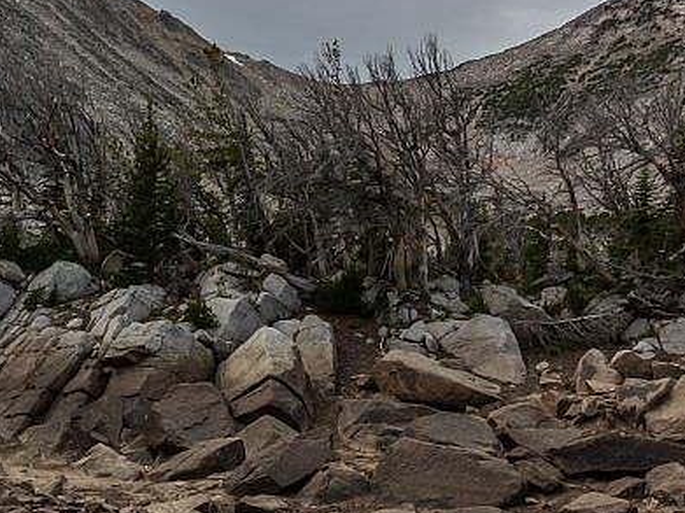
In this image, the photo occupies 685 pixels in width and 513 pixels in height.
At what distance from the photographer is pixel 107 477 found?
15303mm

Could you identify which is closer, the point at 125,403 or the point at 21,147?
the point at 125,403

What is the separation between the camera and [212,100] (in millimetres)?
37769

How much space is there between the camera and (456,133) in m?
29.2

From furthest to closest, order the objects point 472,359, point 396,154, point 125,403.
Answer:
point 396,154
point 472,359
point 125,403

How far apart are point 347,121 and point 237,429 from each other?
13.6m

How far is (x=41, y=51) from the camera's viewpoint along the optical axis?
77.7 meters

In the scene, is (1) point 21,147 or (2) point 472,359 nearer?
(2) point 472,359

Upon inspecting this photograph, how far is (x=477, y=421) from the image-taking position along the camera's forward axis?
1653 cm

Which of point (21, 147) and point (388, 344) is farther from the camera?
point (21, 147)

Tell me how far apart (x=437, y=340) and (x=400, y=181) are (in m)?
7.01

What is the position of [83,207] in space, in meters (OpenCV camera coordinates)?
(-10.34, -1.92, 30.60)

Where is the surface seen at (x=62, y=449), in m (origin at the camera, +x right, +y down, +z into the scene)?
(-6.56, 4.48, 17.51)

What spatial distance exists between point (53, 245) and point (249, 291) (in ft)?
33.6

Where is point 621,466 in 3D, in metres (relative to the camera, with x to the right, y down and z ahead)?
(4.49, 3.53, 13.87)

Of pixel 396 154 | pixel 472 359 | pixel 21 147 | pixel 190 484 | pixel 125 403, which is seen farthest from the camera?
pixel 21 147

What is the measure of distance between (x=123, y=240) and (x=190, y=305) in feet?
24.2

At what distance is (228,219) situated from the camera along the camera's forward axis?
107ft

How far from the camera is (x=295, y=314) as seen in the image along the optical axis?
25.8 m

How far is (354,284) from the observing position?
27.0 meters

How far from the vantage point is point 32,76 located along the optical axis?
36.4m

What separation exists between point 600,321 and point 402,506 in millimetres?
14994

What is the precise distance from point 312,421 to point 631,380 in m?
7.46
